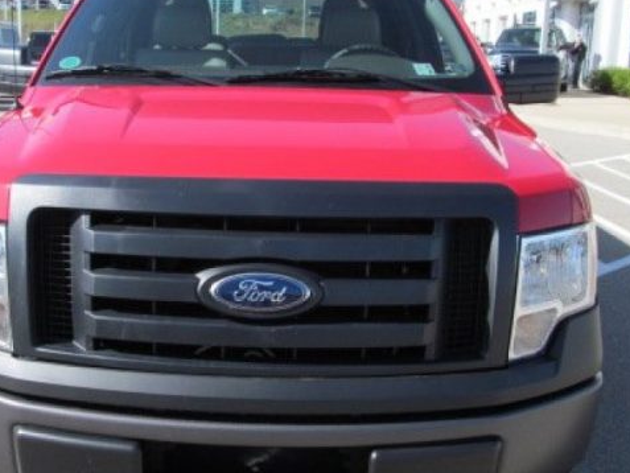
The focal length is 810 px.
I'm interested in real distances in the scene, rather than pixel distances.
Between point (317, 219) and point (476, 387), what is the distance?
1.97 ft

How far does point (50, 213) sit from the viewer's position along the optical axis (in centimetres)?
208

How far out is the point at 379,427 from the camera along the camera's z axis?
2066mm

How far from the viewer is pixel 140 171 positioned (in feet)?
6.82

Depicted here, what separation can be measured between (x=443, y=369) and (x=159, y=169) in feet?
2.98

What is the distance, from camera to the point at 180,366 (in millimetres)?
2070

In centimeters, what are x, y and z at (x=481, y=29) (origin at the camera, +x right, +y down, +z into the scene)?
(1318, -1649, 6600)

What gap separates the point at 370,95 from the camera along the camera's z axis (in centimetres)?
300

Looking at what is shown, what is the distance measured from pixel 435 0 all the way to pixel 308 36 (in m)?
0.67

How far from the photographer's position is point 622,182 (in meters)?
10.6

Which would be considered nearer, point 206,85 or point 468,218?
point 468,218

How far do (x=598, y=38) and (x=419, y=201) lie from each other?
108ft

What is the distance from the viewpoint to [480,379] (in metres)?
2.16

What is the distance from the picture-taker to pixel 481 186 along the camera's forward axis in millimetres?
2167

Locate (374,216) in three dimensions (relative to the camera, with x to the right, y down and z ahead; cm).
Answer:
(15, -5, 207)

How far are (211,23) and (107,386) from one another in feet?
6.78

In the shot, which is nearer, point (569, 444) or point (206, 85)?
point (569, 444)

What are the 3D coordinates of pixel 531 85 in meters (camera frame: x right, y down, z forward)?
(0.99, -0.70, 3.84)

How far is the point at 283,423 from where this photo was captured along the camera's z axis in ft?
6.76

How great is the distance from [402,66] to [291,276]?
5.44 feet

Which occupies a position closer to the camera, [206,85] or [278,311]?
[278,311]
